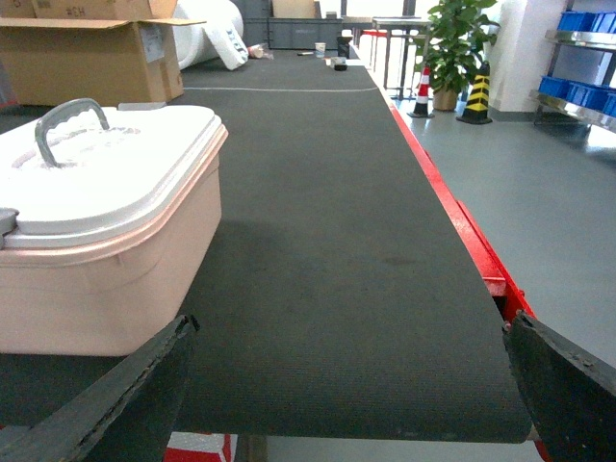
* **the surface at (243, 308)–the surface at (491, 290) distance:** 30.4 centimetres
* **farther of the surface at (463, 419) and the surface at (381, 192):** the surface at (381, 192)
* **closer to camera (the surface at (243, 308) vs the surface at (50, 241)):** the surface at (50, 241)
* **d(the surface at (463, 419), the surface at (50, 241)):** 37.3 centimetres
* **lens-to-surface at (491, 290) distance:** 47.8 centimetres
